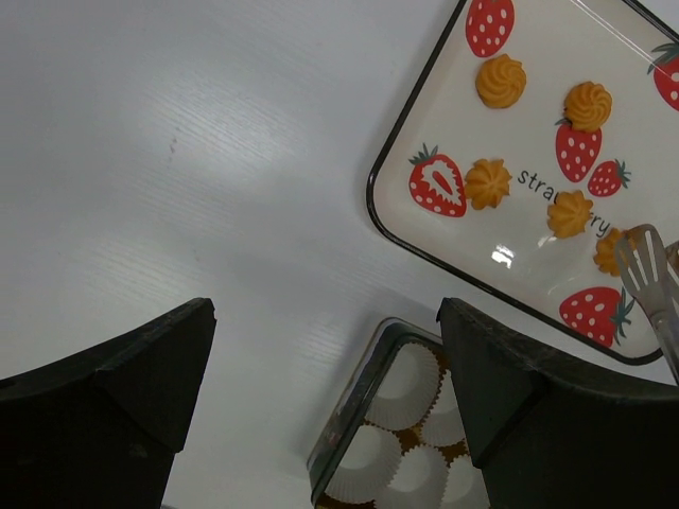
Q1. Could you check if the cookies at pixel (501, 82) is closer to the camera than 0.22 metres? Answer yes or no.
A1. no

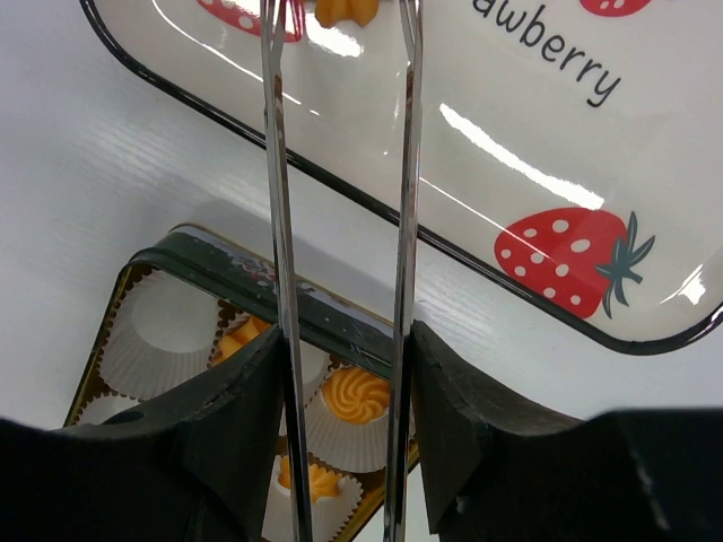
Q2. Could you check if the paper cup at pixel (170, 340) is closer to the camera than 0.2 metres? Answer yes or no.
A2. no

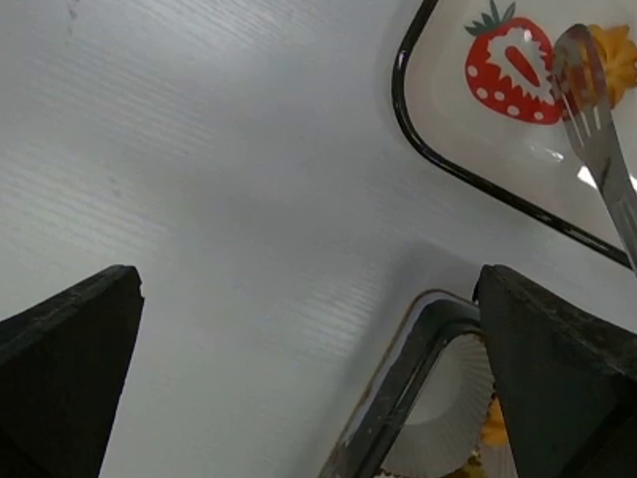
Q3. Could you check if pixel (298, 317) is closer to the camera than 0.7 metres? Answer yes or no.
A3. yes

